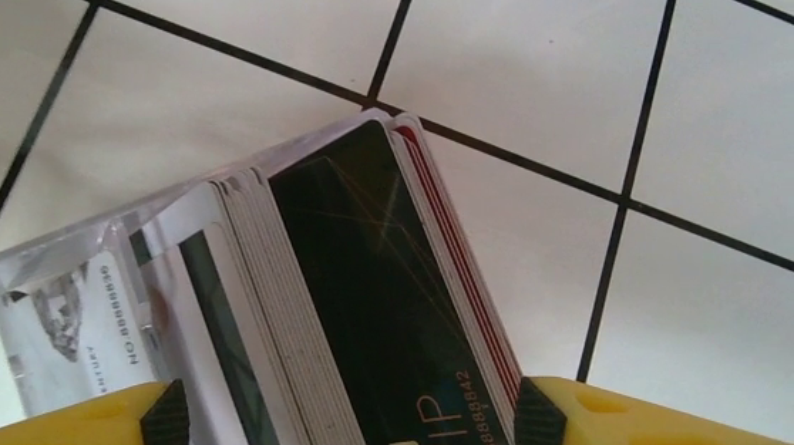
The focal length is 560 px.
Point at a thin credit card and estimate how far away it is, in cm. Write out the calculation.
Pixel: (421, 403)
Endpoints: (335, 357), (454, 310)
Apparent span = √((454 − 335)² + (357 − 310)²) = 128 px
Actual span ≈ 2.8 cm
Depth = focal length × actual span / apparent span = 560 × 2.8 / 128 = 12.2 cm
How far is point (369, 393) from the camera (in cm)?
11.9
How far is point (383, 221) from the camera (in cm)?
11.8
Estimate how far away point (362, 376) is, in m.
0.12
